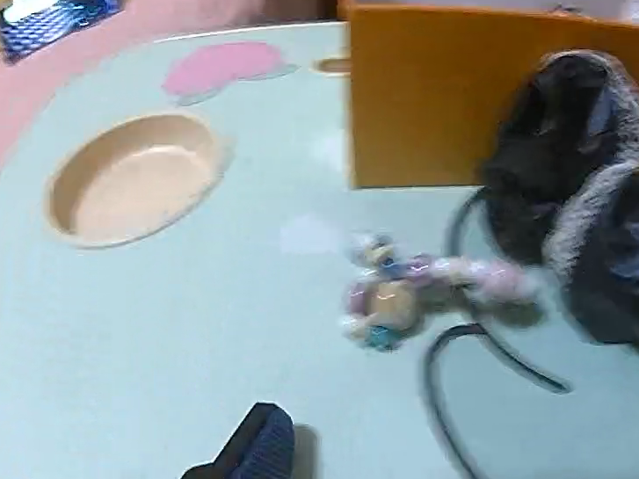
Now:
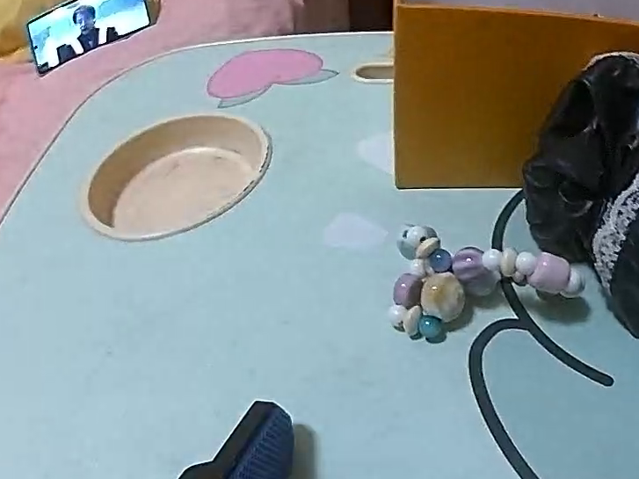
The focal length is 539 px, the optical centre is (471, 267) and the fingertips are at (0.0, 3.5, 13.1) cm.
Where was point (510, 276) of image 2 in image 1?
[463, 283]
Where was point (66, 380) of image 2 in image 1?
[33, 392]
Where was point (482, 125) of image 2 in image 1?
[437, 125]
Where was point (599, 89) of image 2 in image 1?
[552, 91]
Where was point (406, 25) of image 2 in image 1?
[359, 25]
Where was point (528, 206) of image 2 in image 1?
[486, 207]
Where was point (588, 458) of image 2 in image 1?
[543, 468]
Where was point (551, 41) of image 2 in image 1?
[506, 40]
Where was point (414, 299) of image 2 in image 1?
[366, 308]
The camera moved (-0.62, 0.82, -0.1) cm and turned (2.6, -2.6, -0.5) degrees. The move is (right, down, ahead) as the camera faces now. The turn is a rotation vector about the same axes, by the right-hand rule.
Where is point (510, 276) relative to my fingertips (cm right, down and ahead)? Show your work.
Same point in image 1: (463, 283)
Lens distortion: small
Without the rotation = (463, 283) rotated by (-2.6, 2.6, 0.5) degrees = (487, 308)
Disparity in y = 308 - 276 = 32 px
Pixels from centre = 308 - 267 = 41 px
Depth = (focal length · move down - pixels from centre · move ahead) / disparity = (539 · 0.82 - 41 · (-0.1)) / 32 = (441.98 - (-4.1)) / 32 = 446.08 / 32 = 13.9 cm
Right of the camera = (x - centre x) · depth / focal length = (510 - 471) · 13.9 / 539 = 1.0 cm
Down from the camera = (y - centre y) · depth / focal length = (276 - 267) · 13.9 / 539 = 0.2 cm
From the fingertips = (right, down, depth) - fingertips = (1.0, 0.2, 13.9) - (0.0, 3.5, 13.1) = (1.0, -3.3, 0.8) cm
Is that point where the fingertips would close? no
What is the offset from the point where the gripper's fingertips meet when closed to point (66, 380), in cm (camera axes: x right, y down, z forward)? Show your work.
Same point in image 1: (33, 392)
Lens distortion: too large to triangulate
Depth ≈ 12.0 cm
Right of the camera ≈ -11.6 cm
Down from the camera ≈ 3.2 cm
From the fingertips = (right, down, depth) - fingertips = (-11.6, 3.2, 12.0) - (0.0, 3.5, 13.1) = (-11.6, -0.3, -1.1) cm
Is that point where the fingertips would close? no
